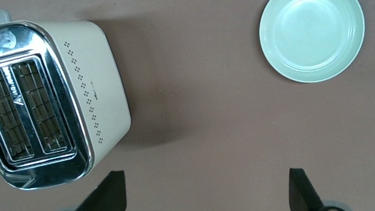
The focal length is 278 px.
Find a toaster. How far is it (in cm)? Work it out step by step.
Position in the image: (57, 100)
Edges: (63, 22), (63, 183)
Size in the image = 183 - 22 = 161 px
Real size ≈ 25.0 cm
Distance from the camera = focal length × real size / size in the image = 278 × 25.0 / 161 = 43.2 cm
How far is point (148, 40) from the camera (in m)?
0.557
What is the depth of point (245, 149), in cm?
59.6
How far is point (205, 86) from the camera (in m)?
0.572
